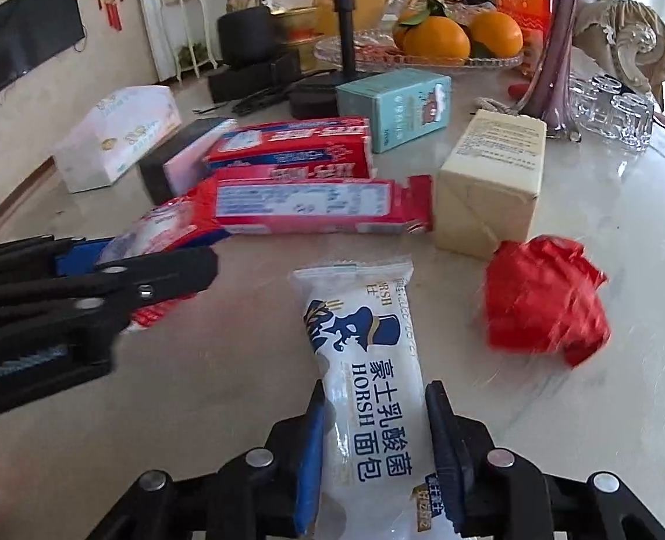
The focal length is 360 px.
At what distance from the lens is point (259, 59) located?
15.93 inches

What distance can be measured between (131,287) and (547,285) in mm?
142

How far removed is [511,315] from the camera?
11.2cm

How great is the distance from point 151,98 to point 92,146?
0.300ft

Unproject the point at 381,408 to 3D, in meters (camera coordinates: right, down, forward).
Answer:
(0.014, 0.043, 0.103)

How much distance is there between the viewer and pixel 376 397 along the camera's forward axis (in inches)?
4.17

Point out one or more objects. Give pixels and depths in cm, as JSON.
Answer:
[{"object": "long red biscuit packet", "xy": [316, 206], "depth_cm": 18.7}, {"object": "cream carton", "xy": [490, 185], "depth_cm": 14.4}, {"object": "crumpled red foil wrapper", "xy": [545, 302], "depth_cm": 10.9}, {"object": "pale marble tabletop", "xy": [664, 337], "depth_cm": 11.9}]

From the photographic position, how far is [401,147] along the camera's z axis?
265mm

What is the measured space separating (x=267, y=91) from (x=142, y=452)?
0.403 metres

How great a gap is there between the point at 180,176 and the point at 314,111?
16.0 centimetres

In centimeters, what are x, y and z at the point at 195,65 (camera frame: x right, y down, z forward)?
(-137.4, -197.6, 286.2)

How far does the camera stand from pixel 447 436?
0.271ft

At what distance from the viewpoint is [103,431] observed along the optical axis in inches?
5.13

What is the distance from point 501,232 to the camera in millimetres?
154

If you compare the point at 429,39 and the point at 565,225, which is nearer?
the point at 565,225

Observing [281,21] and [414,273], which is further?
[281,21]

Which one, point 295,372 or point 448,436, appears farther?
point 295,372

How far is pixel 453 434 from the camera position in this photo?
0.083 meters
